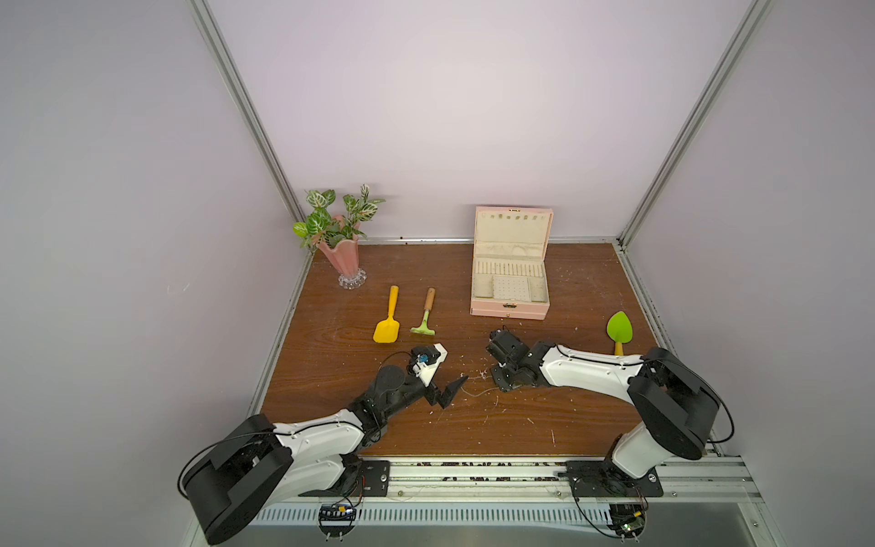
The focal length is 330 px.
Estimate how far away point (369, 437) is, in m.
0.634
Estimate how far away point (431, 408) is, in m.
0.855
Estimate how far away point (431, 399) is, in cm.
73.4
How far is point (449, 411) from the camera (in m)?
0.847
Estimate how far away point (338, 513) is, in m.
0.739
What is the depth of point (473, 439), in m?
0.806
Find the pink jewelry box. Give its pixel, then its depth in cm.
(511, 276), 104.9 cm
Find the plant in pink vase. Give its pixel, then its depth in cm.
(338, 236), 96.6 cm
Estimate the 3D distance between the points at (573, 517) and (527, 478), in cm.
11.4
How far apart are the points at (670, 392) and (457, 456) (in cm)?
49.8
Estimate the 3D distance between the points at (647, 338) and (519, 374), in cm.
55.5
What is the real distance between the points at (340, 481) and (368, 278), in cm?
62.8
